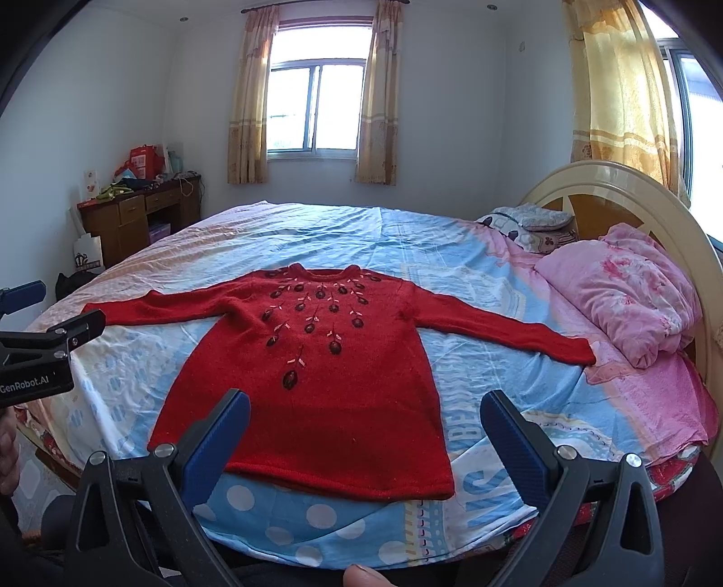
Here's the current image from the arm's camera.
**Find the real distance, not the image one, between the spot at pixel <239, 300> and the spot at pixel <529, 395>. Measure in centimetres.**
52.3cm

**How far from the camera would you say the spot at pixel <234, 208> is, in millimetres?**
1447mm

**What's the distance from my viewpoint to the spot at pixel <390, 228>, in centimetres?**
112.6cm

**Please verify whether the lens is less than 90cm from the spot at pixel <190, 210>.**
no

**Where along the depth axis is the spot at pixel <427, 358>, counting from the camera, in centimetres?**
39.9cm

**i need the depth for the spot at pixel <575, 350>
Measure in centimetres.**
42.5cm

